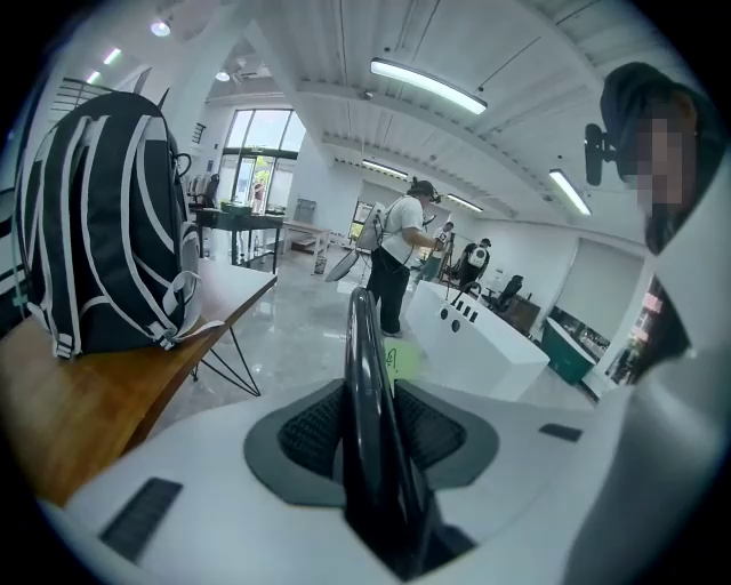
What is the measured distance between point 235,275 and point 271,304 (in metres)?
1.360

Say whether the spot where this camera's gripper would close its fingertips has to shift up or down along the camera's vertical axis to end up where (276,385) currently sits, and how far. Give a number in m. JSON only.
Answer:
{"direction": "down", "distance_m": 0.518}

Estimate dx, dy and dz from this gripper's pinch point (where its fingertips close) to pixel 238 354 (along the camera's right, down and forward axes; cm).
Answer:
(-92.9, 37.7, 91.6)

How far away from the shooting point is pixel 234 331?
1.194 metres

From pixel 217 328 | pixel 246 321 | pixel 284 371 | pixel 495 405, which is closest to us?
pixel 495 405

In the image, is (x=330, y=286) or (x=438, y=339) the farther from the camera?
(x=330, y=286)

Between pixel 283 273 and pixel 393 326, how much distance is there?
191.3cm

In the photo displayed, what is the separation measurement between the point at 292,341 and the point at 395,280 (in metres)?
1.044

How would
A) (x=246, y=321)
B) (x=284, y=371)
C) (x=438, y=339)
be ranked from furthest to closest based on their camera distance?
(x=438, y=339) > (x=246, y=321) > (x=284, y=371)

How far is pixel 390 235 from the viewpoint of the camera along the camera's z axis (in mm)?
1407

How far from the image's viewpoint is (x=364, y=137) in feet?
9.657

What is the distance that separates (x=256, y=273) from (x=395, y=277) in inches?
46.55

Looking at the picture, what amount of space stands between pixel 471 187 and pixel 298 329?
500.3cm

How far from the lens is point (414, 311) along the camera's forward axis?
217.2 cm

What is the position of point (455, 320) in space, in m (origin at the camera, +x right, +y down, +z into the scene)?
(0.787, 0.234, 1.445)

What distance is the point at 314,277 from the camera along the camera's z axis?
2823 millimetres

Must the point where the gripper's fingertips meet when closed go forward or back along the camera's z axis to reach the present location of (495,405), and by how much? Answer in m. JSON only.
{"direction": "back", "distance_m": 0.050}

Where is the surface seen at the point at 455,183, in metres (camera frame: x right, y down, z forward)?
(2.197, -2.793, 3.622)

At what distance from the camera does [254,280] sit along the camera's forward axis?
0.527 meters

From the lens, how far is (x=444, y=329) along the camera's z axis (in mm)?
1551

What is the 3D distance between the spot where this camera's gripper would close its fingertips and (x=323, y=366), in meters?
1.245

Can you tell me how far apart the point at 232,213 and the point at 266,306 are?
37.94 inches

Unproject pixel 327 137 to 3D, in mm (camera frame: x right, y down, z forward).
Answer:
(-932, -3641, 3132)

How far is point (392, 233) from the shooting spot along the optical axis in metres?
1.395

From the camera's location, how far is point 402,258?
143.5cm

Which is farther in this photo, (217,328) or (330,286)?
(330,286)

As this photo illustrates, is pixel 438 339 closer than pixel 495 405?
No
